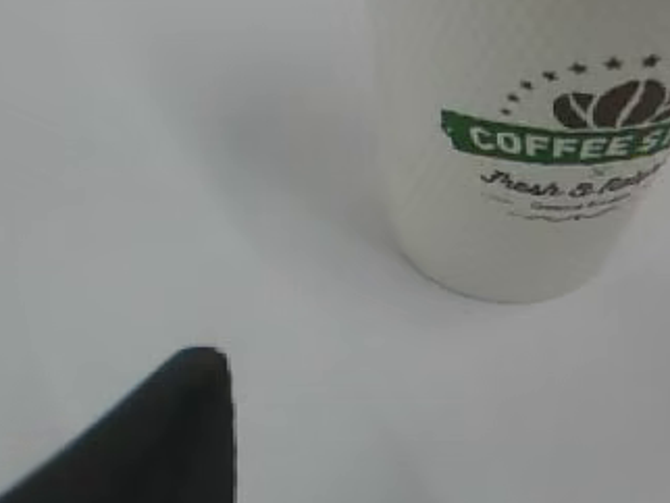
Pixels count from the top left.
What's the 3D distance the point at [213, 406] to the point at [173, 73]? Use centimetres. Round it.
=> It comes to 17 cm.
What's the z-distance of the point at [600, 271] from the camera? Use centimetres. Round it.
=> 24 cm.
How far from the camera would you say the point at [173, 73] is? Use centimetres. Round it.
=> It's roughly 27 cm from the lens.
